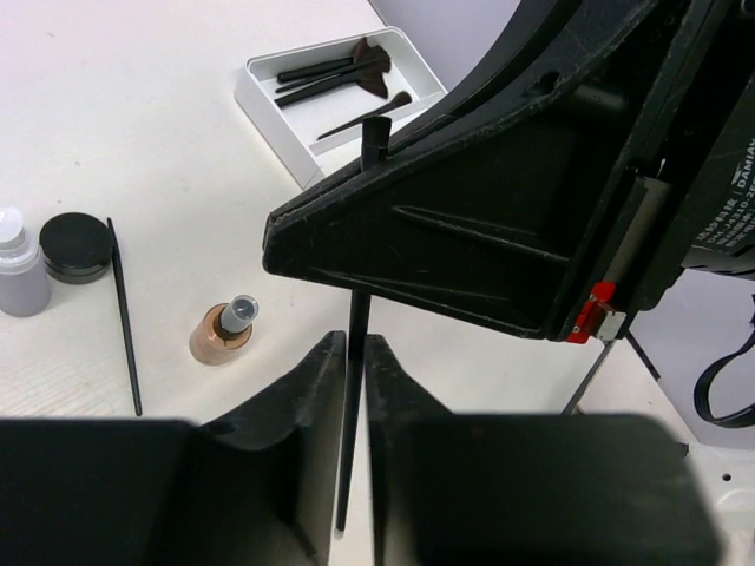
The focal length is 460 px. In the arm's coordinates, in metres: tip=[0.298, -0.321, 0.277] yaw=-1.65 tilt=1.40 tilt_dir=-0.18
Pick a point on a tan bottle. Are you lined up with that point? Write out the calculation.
Tan bottle: pixel (224, 330)
Spot straight below the gripper: (356, 342)
Offset right in the picture ≈ -0.001 m
Offset up in the picture ≈ 0.073 m
Picture right, in the arm's axes = (cos(yaw), sin(yaw)) = (cos(-1.65), sin(-1.65)) = (-0.079, -0.997)
Picture up, in the arm's axes = (-sin(yaw), cos(yaw)) = (0.997, -0.079)
Move = offset right × picture right + offset up × picture up = -0.001 × (-0.079, -0.997) + 0.073 × (0.997, -0.079) = (0.073, -0.005) m
Goal = tip + move = (0.298, -0.321) + (0.073, -0.005) = (0.371, -0.326) m
Distance to move = √(0.073² + (-0.005)²) = 0.073 m
Lined up (within 0.02 m)? 0.073 ≥ 0.02, so no
